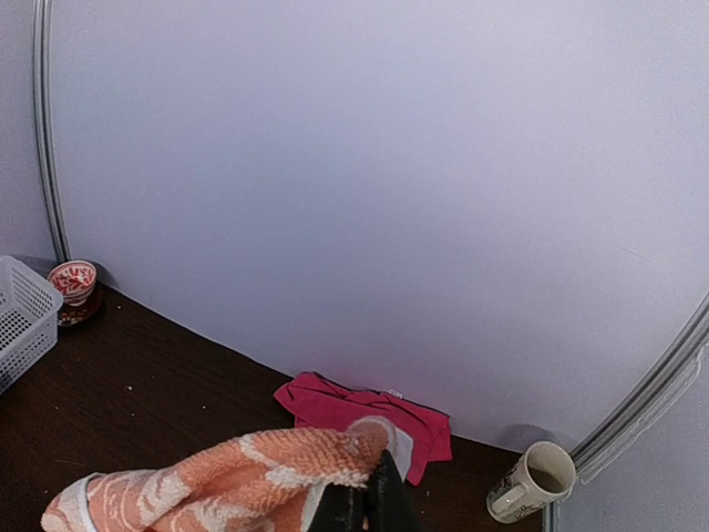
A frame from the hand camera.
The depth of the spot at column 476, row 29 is 33 cm.
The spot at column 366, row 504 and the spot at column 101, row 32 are 71 cm apart.
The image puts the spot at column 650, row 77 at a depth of 29 cm.
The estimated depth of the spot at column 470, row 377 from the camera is 55 cm.
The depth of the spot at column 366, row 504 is 7 cm.
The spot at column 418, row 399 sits 60 cm from the camera.
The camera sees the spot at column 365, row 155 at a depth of 43 cm.
